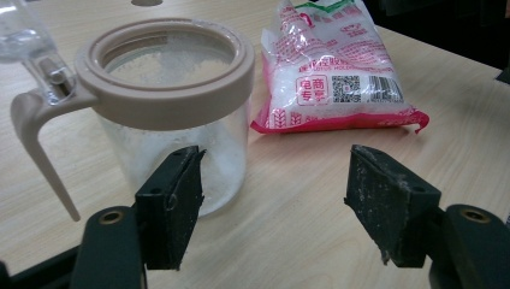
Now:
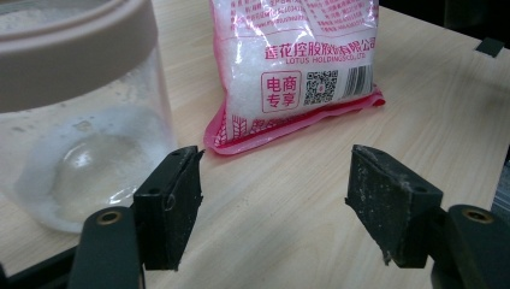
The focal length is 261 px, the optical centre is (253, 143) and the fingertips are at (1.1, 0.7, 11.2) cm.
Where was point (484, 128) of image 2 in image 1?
[502, 150]
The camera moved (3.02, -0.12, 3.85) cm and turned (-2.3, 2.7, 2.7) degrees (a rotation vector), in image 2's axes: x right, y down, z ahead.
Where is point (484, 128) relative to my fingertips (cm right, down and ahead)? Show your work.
Match in image 1: (502, 150)
Lens distortion: small
Without the rotation = (502, 150) rotated by (2.3, -2.7, -2.7) degrees = (479, 128)
Shift in x = 479 - 484 = -5 px, too small to triangulate
Depth by eye ≈ 20.4 cm
Right of the camera = (x - centre x) * depth / focal length = (484 - 253) * 20.4 / 261 = 18.1 cm
Down from the camera = (y - centre y) * depth / focal length = (128 - 143) * 20.4 / 261 = -1.2 cm
Offset = (right, down, depth) - fingertips = (18.1, -1.2, 20.4) - (1.1, 0.7, 11.2) = (17.0, -1.9, 9.2) cm
Between the fingers? no
